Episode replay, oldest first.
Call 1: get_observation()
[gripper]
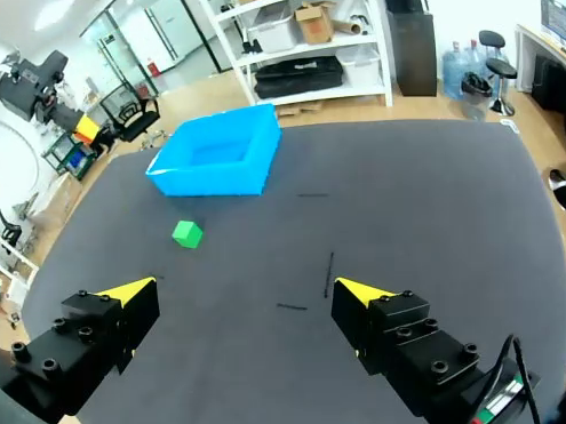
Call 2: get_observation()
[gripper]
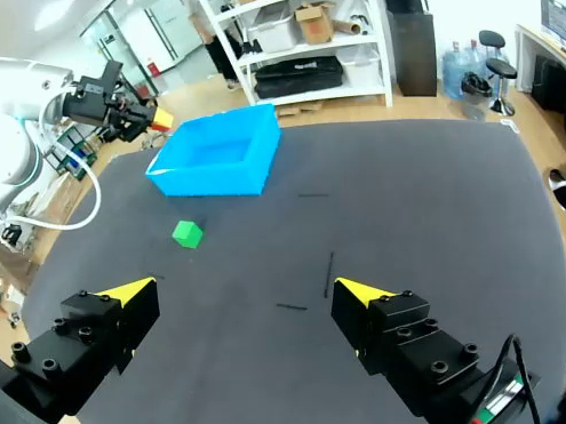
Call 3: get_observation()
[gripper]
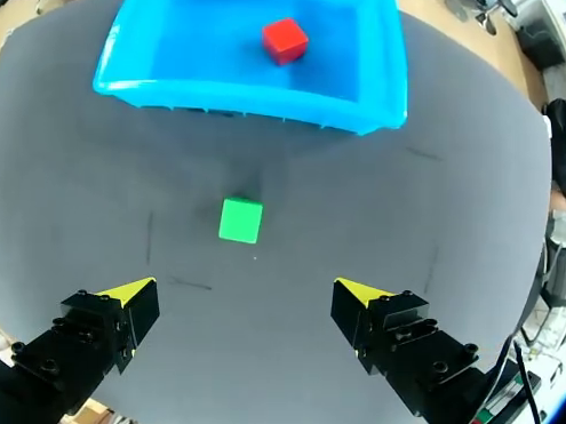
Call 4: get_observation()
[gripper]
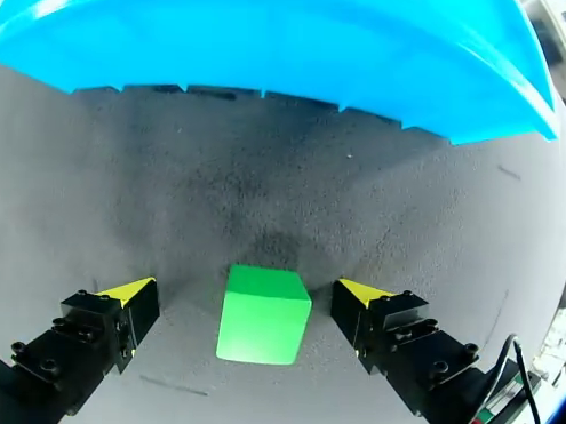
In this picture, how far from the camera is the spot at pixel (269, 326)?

7.5 cm

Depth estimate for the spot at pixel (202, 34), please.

4.8 cm

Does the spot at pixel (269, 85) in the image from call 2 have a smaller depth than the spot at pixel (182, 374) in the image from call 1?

Nope

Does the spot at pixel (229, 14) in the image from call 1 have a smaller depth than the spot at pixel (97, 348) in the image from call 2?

Nope

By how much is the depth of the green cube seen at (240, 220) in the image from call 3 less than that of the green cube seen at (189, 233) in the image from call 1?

16.1 cm

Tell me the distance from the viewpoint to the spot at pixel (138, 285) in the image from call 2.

9.1 cm

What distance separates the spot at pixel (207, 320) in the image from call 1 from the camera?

27.6 cm

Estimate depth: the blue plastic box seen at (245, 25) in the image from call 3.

18.4 cm

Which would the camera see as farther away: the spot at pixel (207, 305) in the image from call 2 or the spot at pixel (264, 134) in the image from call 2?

The spot at pixel (264, 134) in the image from call 2

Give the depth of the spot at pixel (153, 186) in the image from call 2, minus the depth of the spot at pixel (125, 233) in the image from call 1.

7.2 cm

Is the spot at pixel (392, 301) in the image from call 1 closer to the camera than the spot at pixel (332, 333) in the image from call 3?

Yep

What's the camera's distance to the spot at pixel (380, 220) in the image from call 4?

10.7 cm

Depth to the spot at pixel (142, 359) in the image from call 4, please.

10.1 cm

